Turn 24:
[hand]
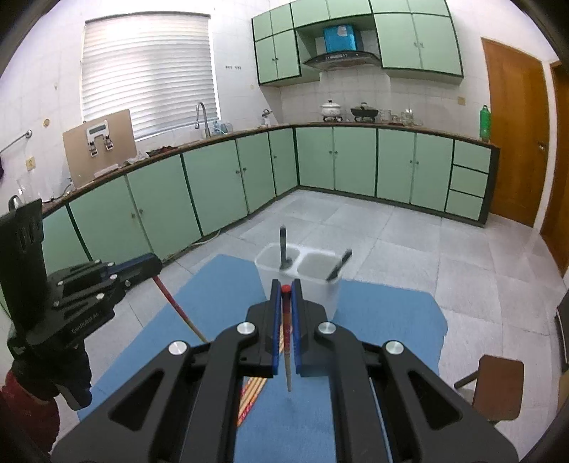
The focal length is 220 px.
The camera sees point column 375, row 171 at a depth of 1.89 meters.
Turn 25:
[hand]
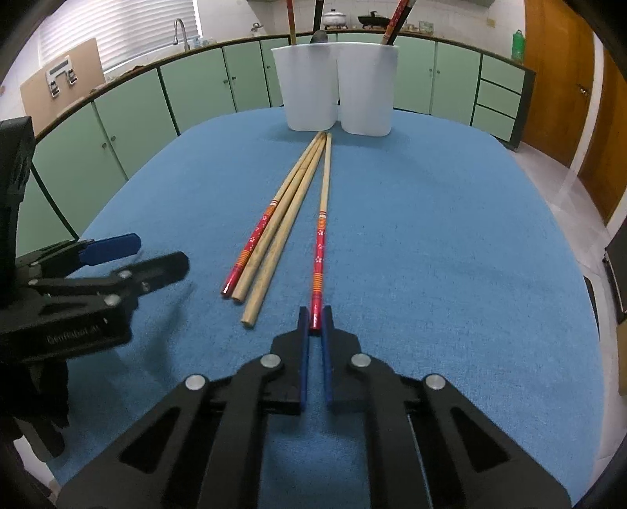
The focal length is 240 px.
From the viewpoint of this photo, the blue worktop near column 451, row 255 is 0.14 meters away.
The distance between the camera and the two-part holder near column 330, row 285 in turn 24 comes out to 0.32 meters.
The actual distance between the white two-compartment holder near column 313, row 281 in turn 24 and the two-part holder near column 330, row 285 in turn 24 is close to 0.03 meters.
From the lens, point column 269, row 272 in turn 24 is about 0.36 meters away.
